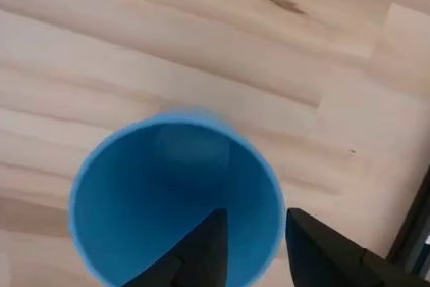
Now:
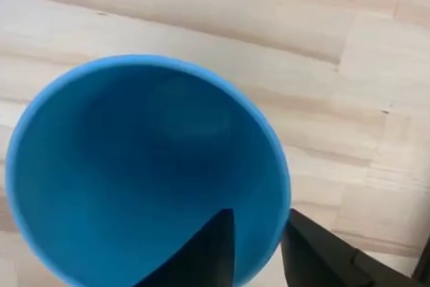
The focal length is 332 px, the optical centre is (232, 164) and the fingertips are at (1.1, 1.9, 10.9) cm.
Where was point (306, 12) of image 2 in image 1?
[292, 64]
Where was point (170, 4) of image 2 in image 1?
[178, 46]
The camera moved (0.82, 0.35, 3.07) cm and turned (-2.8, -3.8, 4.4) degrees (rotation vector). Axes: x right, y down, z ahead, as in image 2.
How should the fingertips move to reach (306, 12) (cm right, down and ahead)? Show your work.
Match in image 1: (292, 64)
Lens distortion: small
Without the rotation = (292, 64) rotated by (2.8, 3.8, -4.4) degrees = (307, 39)
Disparity in y = 39 - 12 = 27 px
Pixels from centre = 39 - 164 = -125 px
Depth = (focal length * move down - pixels from centre * move ahead) / disparity = (332 * 0.35 - (-125) * 3.07) / 27 = (116.2 - (-383.75)) / 27 = 499.95 / 27 = 18.5 cm
Right of the camera = (x - centre x) * depth / focal length = (306 - 232) * 18.5 / 332 = 4.1 cm
Down from the camera = (y - centre y) * depth / focal length = (12 - 164) * 18.5 / 332 = -8.5 cm
Offset = (right, down, depth) - fingertips = (4.1, -8.5, 18.5) - (1.1, 1.9, 10.9) = (3.0, -10.4, 7.6) cm
Would closing now pinch that exact spot? no
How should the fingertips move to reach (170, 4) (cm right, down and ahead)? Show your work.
Match in image 1: (178, 46)
Lens distortion: small
Without the rotation = (178, 46) rotated by (2.8, 3.8, -4.4) degrees = (190, 32)
Disparity in y = 32 - 4 = 28 px
Pixels from centre = 32 - 164 = -132 px
Depth = (focal length * move down - pixels from centre * move ahead) / disparity = (332 * 0.35 - (-132) * 3.07) / 28 = (116.2 - (-405.24)) / 28 = 521.44 / 28 = 18.6 cm
Right of the camera = (x - centre x) * depth / focal length = (170 - 232) * 18.6 / 332 = -3.5 cm
Down from the camera = (y - centre y) * depth / focal length = (4 - 164) * 18.6 / 332 = -9.0 cm
Offset = (right, down, depth) - fingertips = (-3.5, -9.0, 18.6) - (1.1, 1.9, 10.9) = (-4.6, -10.9, 7.7) cm
Would closing now pinch that exact spot? no
